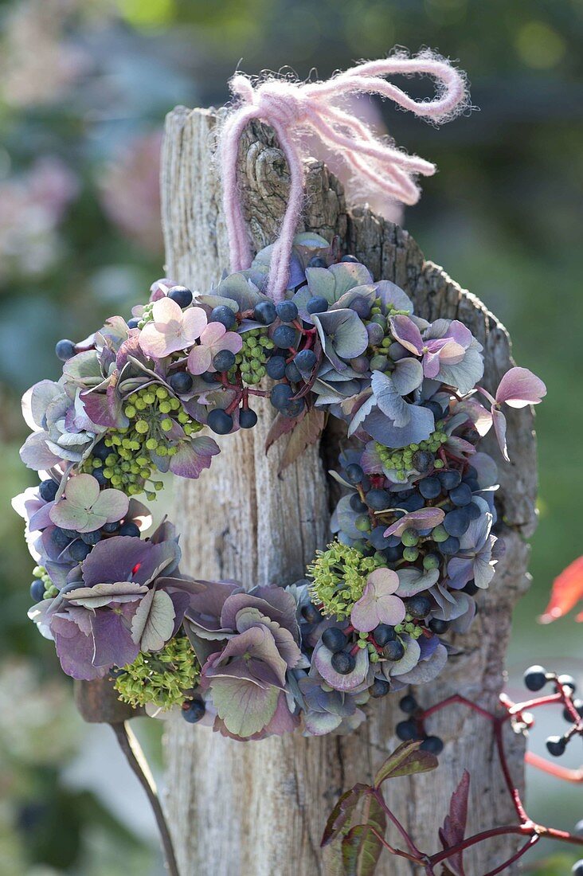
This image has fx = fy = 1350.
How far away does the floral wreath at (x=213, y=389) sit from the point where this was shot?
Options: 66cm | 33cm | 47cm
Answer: 47cm
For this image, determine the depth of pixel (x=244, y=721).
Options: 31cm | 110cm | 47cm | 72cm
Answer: 47cm
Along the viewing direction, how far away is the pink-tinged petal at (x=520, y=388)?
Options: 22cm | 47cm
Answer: 47cm
